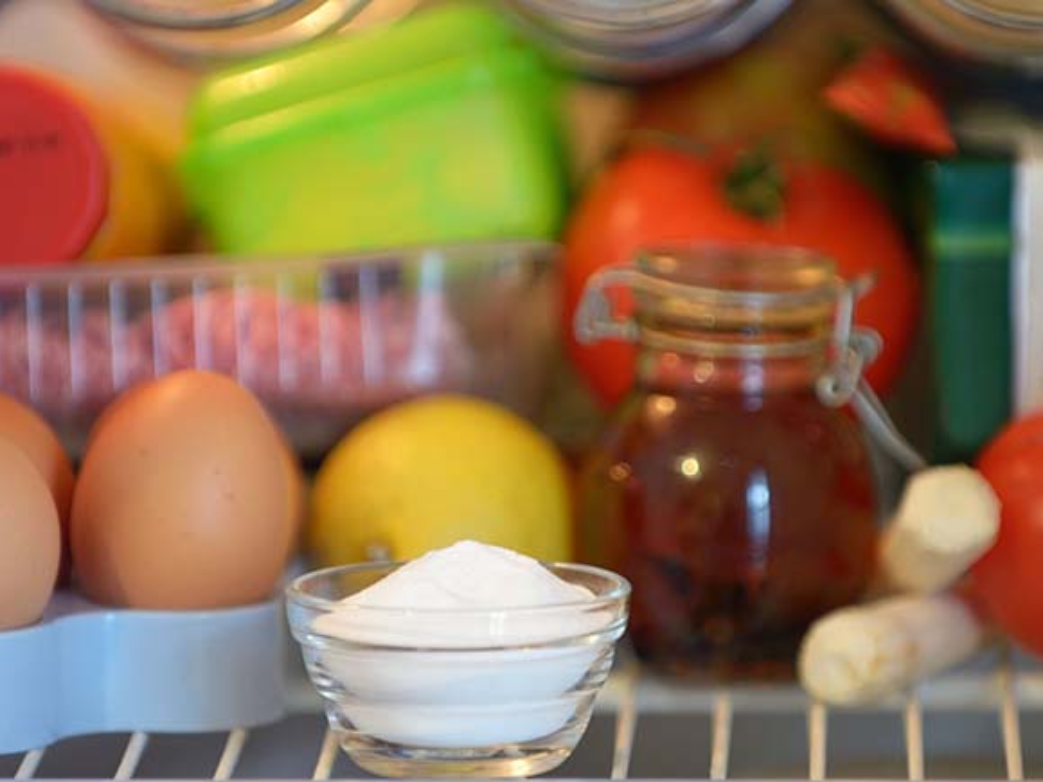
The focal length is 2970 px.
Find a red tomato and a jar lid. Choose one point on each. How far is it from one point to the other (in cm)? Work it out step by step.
Red tomato: at (707, 216), depth ≈ 73.5 cm
Jar lid: at (734, 286), depth ≈ 69.0 cm
Gap in the image plane ≈ 2.0 cm
Depth gap = 73.5 - 69.0 = 4.5 cm
Distance = √(gap in the image plane² + depth gap²) = √(2.0² + 4.5²) = 4.9 cm
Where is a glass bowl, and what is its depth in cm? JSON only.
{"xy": [455, 675], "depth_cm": 57.8}
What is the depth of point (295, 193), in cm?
73.5
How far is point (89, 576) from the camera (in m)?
0.642
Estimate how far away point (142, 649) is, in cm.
63.3
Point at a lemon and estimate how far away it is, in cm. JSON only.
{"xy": [439, 486], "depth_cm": 68.4}
